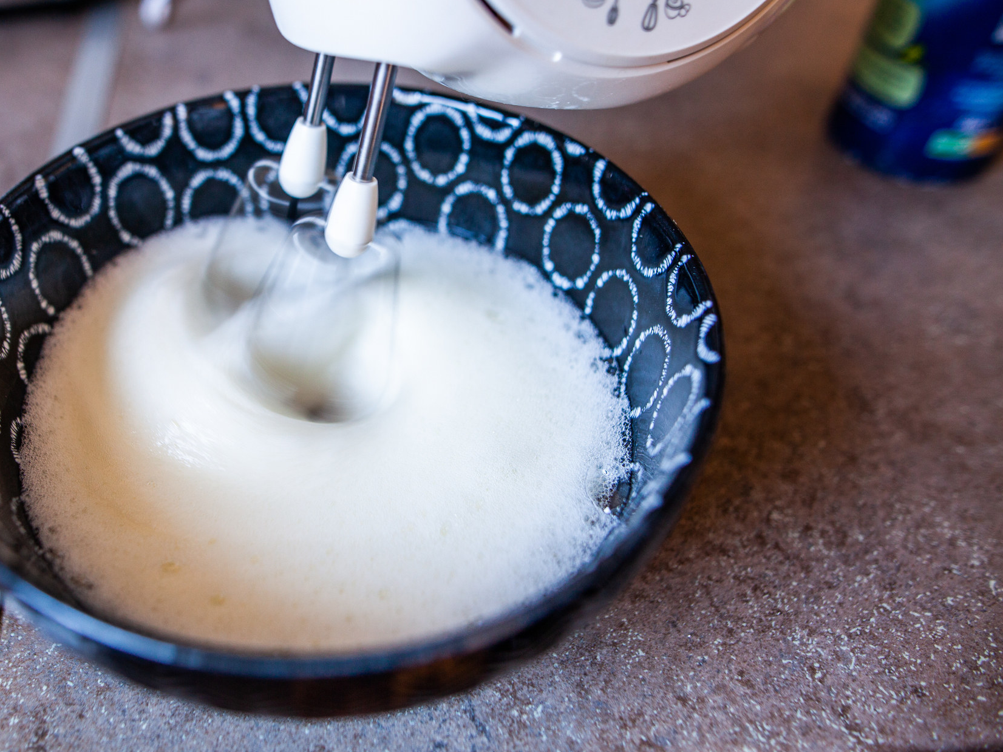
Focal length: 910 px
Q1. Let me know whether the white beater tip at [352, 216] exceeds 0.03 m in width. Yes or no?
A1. no

